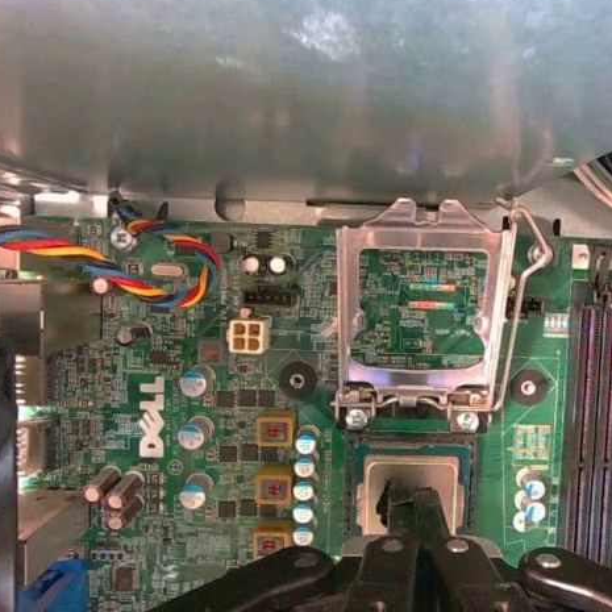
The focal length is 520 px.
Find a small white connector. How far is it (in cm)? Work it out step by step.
Pixel: (248, 334)
Edge pixels: (227, 332), (269, 332)
Size in the image = 269 − 227 = 42 px
Real size ≈ 1.3 cm
Depth = focal length × real size ÷ size in the image = 520 × 1.3 ÷ 42 = 16.1 cm
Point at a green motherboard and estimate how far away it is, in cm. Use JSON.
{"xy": [420, 295], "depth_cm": 17.0}
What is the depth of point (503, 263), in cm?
14.4
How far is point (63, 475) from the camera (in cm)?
16.9
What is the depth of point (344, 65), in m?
0.057
